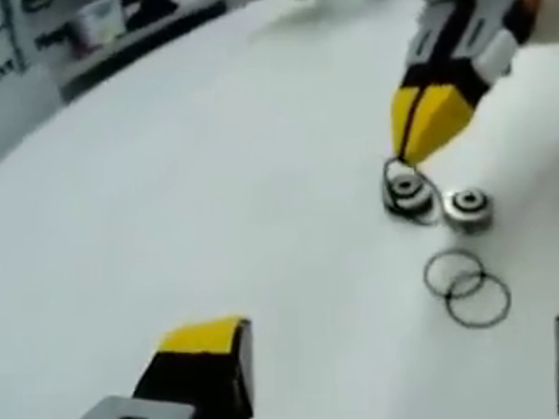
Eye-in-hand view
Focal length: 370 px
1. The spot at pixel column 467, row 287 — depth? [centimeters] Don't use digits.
Twenty-three centimetres
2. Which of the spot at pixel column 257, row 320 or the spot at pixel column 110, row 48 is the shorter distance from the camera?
The spot at pixel column 257, row 320
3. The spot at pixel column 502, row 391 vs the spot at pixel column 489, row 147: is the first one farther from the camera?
No
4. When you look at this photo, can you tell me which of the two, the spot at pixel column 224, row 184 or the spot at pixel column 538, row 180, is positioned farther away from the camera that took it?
The spot at pixel column 224, row 184
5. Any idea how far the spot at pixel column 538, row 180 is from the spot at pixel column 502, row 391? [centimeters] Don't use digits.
Twenty centimetres
